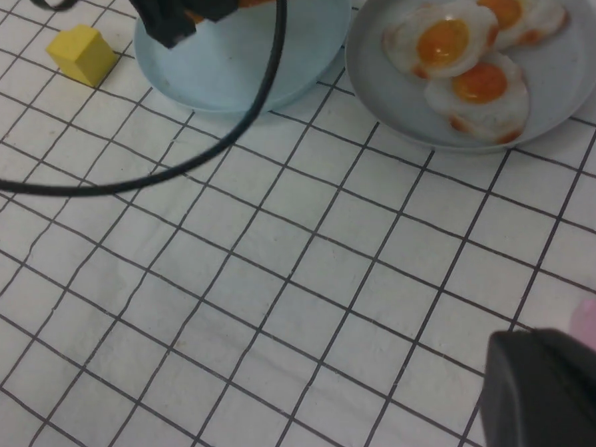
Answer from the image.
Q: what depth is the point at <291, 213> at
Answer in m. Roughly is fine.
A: Approx. 0.44 m.
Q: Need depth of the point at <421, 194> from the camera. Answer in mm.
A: Approx. 434 mm.
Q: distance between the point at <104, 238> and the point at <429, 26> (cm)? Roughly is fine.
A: Approx. 30 cm.
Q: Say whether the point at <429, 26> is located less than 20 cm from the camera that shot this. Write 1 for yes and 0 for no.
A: 0
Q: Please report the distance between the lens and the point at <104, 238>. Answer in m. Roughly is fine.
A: Approx. 0.46 m.
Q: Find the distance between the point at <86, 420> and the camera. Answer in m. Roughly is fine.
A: Approx. 0.40 m.
